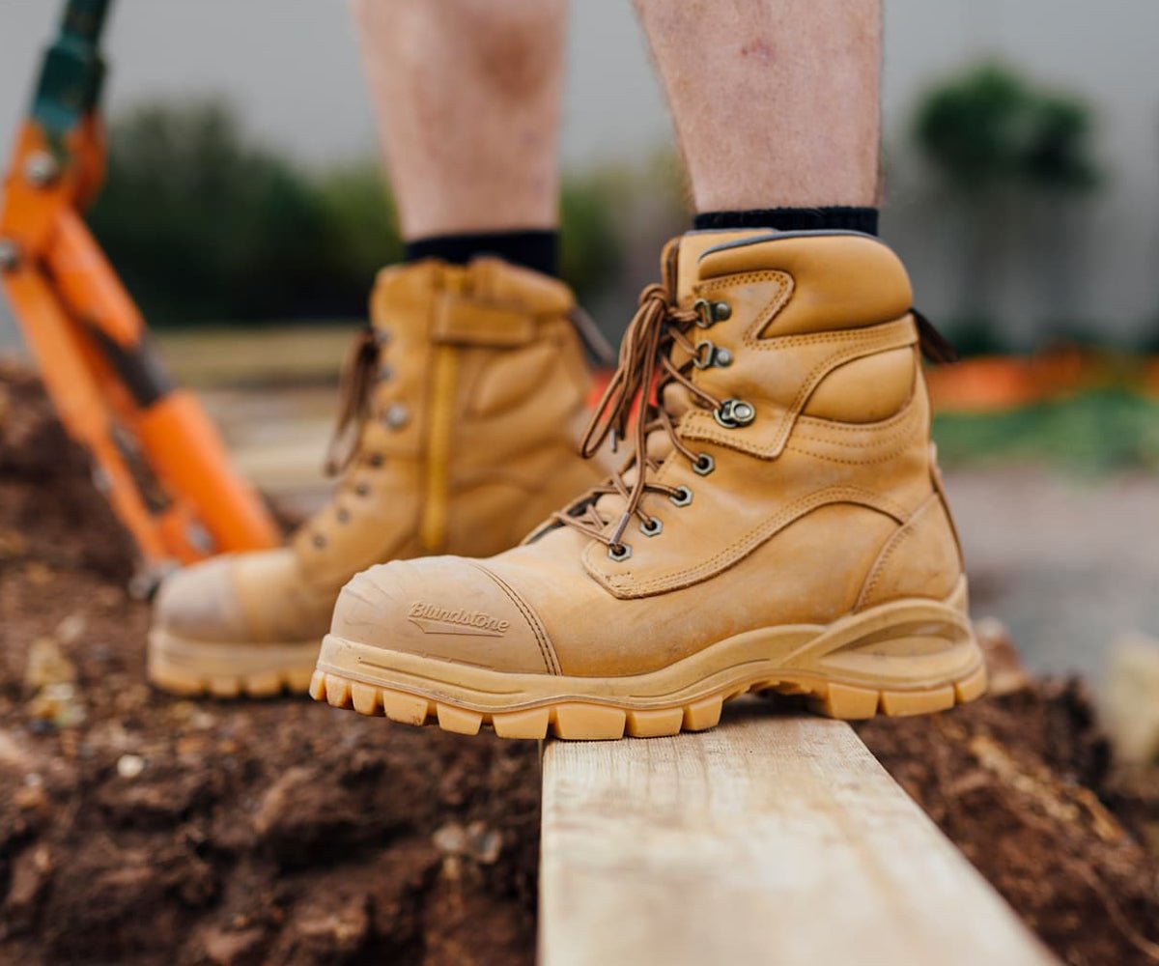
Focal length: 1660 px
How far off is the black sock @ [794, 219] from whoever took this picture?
Maybe 807 millimeters.
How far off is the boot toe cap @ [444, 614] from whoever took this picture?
Maybe 783 millimeters.
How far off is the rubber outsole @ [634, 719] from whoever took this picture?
Maybe 778 millimeters.
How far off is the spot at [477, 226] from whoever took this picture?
Maybe 1040 millimeters.
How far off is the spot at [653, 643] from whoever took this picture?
Maybe 787 millimeters.
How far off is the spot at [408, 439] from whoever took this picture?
Maybe 999 millimeters.
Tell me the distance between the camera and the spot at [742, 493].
Depth: 807 millimeters.
